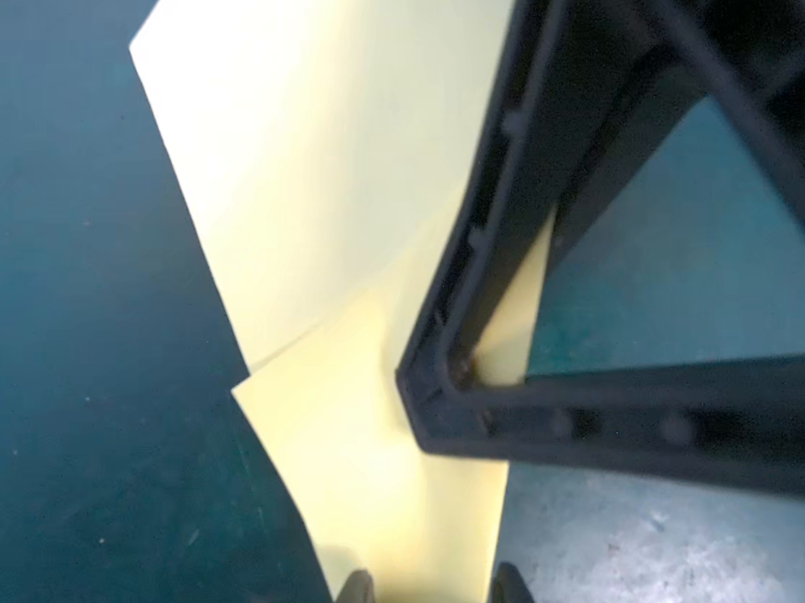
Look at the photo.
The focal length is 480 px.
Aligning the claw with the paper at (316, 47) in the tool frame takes 3.6 cm left and 8.1 cm up.
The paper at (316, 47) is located 14.3 cm from the end effector's fingertips.
